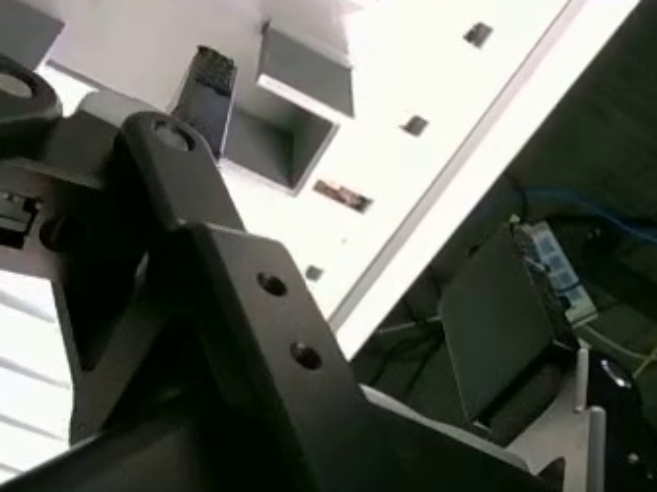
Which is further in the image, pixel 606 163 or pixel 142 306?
pixel 606 163

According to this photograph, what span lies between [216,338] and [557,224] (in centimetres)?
129.8

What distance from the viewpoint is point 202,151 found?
0.115 meters

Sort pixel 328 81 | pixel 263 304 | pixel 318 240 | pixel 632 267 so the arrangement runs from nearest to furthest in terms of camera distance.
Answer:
1. pixel 263 304
2. pixel 328 81
3. pixel 318 240
4. pixel 632 267

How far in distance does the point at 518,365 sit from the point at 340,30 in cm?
17.1

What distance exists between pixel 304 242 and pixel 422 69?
3.42 inches

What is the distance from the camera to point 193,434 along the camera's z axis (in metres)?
0.077

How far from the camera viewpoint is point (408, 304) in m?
1.448

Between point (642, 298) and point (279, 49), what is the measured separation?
1.278 meters

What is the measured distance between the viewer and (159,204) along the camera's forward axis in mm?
98

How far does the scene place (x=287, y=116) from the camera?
290 mm

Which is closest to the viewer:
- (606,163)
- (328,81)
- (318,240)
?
(328,81)

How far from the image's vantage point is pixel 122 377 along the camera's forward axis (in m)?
0.099

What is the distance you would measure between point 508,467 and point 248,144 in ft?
0.641

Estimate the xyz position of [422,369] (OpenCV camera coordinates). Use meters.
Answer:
(0.186, 0.247, 1.540)

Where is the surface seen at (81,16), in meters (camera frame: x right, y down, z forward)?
(-0.083, -0.077, 0.267)

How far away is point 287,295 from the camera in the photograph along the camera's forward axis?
0.301 ft

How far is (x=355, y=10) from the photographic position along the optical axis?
0.882ft

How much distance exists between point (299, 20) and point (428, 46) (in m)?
0.047

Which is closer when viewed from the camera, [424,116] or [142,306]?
[142,306]

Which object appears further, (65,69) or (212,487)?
(65,69)

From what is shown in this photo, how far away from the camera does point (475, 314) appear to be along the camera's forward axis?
148 millimetres

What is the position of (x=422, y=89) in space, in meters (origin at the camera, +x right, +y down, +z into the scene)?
(0.034, -0.057, 0.292)
